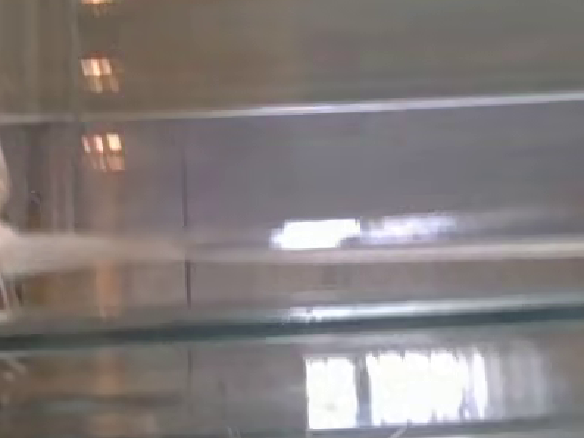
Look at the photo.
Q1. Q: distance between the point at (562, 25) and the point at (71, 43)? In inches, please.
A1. 7.1 inches

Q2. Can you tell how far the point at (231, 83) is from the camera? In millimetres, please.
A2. 341 millimetres

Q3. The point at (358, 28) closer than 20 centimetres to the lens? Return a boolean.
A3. false

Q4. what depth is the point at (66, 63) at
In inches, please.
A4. 13.3 inches

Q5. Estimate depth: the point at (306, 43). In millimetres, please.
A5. 344 millimetres

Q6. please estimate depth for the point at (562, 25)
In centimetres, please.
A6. 35.1 centimetres

